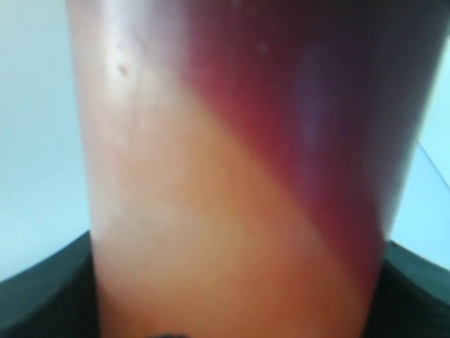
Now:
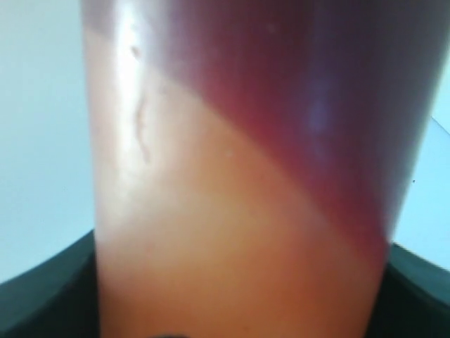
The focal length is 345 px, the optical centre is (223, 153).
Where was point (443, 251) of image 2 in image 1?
hidden
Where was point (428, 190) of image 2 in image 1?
[408, 214]
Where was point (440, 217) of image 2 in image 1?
[414, 242]
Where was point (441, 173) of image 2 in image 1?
[423, 200]
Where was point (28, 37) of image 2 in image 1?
out of view
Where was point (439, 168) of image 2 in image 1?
[422, 195]
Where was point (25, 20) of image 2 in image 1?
out of view
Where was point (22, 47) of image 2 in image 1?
out of view
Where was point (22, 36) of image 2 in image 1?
out of view
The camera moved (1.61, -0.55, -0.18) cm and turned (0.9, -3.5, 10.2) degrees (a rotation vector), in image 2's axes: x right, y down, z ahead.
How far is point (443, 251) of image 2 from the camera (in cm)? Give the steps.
Same point in image 1: hidden, so can't triangulate
Estimated depth ≈ 33.5 cm
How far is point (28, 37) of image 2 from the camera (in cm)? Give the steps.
Same point in image 1: out of view, so can't triangulate
Estimated depth ≈ 25.8 cm
